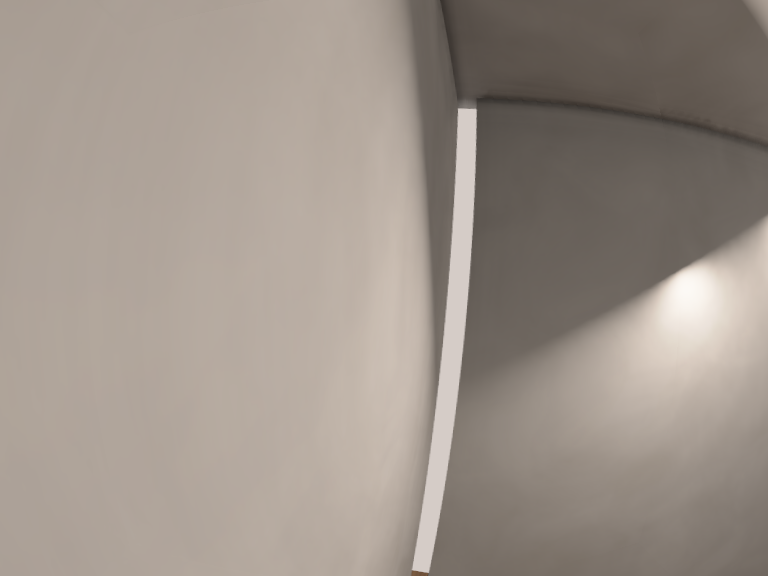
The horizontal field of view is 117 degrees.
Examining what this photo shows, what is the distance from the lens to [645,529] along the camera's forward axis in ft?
3.068

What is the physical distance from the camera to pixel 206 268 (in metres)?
0.141

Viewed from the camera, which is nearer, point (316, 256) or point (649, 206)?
point (316, 256)

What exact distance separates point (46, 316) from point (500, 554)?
146.4cm

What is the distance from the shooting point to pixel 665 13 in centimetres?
54.8

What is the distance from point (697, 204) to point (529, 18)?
2.802 ft

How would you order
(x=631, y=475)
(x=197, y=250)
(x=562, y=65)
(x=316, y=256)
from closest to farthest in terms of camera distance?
(x=197, y=250)
(x=316, y=256)
(x=562, y=65)
(x=631, y=475)

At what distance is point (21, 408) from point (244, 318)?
0.369 feet

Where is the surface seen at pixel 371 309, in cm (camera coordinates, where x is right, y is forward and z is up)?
(-1.3, 37.8, -2.2)

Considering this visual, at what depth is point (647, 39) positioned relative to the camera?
0.663 m

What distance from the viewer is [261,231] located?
17.8 centimetres

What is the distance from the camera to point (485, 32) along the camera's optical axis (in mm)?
824

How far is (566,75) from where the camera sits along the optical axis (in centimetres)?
93.8

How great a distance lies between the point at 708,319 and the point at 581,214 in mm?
596

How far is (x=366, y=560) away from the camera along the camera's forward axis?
0.446 m

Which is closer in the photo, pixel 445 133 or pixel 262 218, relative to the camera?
pixel 262 218

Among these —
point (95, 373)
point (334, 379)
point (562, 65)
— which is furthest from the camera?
point (562, 65)

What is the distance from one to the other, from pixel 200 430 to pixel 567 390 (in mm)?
1163

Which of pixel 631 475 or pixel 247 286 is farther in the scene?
pixel 631 475

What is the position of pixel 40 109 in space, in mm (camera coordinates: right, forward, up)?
(-89, 61, 46)

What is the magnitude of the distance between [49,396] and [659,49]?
48.78 inches

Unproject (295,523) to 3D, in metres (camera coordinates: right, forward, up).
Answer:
(-0.063, 0.228, -0.169)

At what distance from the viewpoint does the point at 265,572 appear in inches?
7.27
